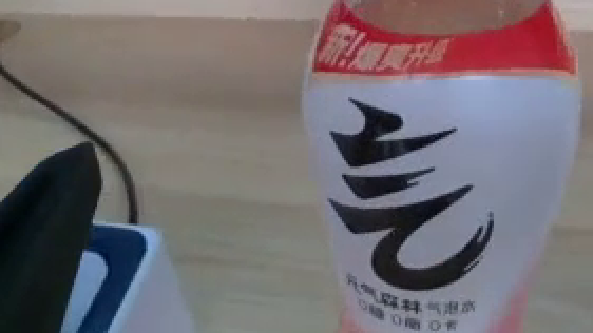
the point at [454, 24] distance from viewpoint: 0.13m.
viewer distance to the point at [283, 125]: 0.43m.
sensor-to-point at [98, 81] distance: 0.49m.
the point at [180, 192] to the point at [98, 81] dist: 0.15m.
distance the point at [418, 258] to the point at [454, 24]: 0.05m.
